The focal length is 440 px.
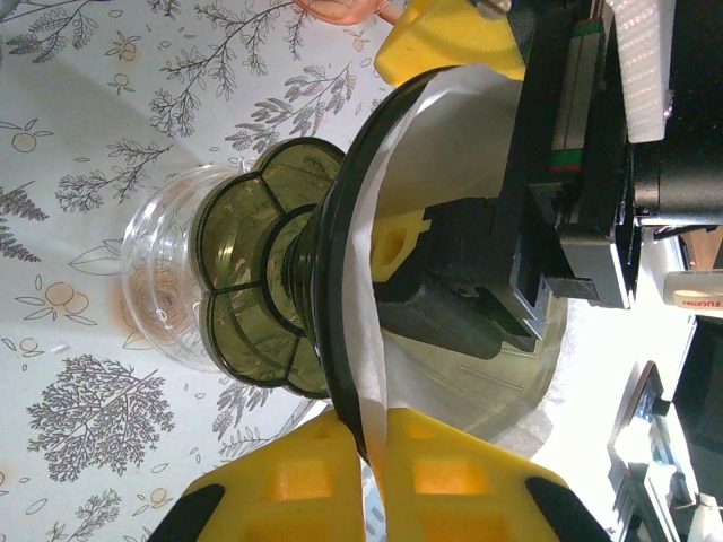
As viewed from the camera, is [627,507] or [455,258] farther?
[627,507]

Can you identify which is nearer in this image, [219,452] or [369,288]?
[369,288]

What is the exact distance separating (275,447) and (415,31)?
0.497 ft

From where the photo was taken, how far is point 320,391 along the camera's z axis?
158 millimetres

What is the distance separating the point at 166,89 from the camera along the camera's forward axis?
0.733ft

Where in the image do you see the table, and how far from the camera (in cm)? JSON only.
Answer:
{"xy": [68, 134], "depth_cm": 19.8}

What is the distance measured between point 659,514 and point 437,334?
2.524 feet

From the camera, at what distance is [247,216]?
14.8 centimetres

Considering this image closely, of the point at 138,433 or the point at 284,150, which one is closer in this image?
the point at 284,150

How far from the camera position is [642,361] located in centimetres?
67.4

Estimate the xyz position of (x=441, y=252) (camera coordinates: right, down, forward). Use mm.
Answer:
(17, -4, 98)

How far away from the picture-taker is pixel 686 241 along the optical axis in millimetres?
798

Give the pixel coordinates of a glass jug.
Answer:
(158, 283)

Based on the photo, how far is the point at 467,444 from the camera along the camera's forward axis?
0.242 ft

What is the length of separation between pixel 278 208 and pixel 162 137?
111 mm

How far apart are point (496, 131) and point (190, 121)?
0.580 ft

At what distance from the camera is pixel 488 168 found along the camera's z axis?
0.406 ft

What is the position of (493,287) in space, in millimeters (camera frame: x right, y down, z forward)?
(26, 3, 91)

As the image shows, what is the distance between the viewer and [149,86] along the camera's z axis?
0.218 meters
